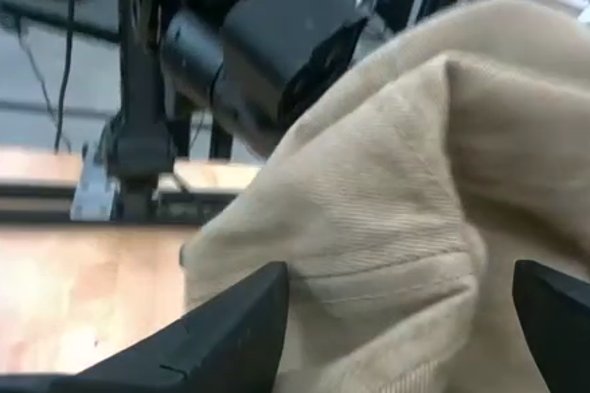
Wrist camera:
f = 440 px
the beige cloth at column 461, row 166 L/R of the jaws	Right.
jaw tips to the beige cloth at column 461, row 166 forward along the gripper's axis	17 mm.
